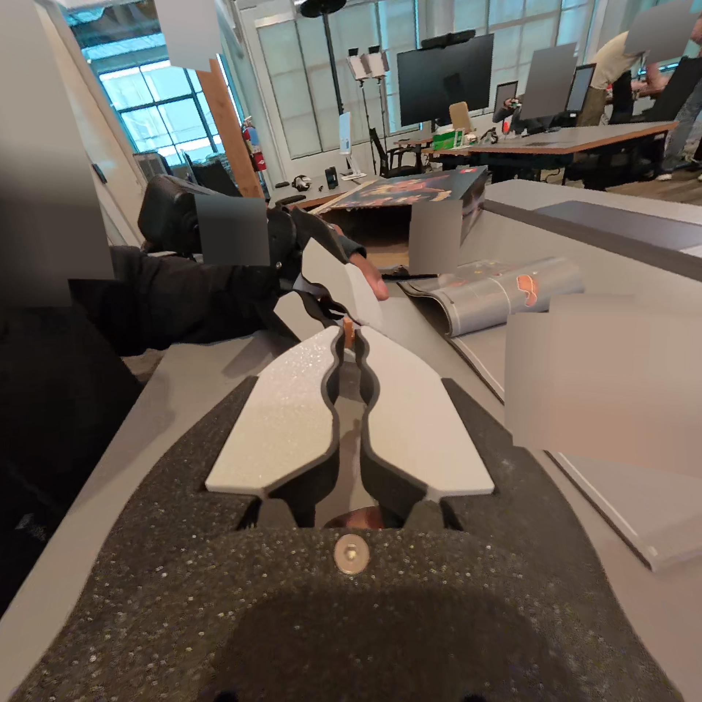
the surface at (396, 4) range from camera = 482.3 centimeters
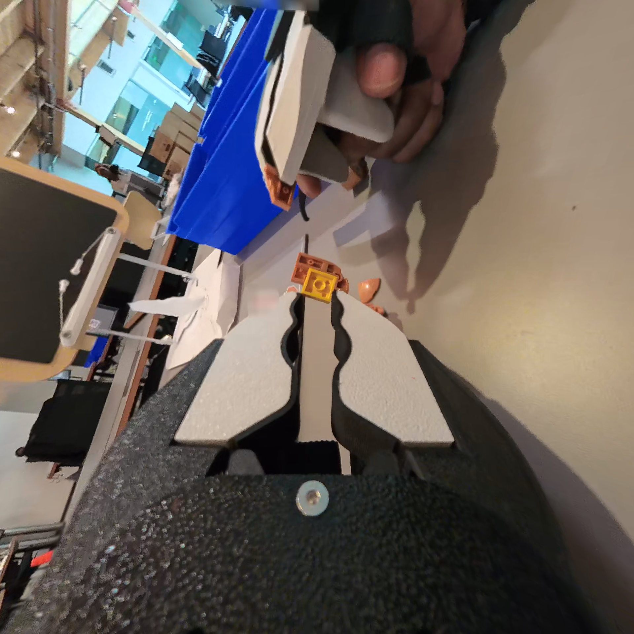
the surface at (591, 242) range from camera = 11.3 centimeters
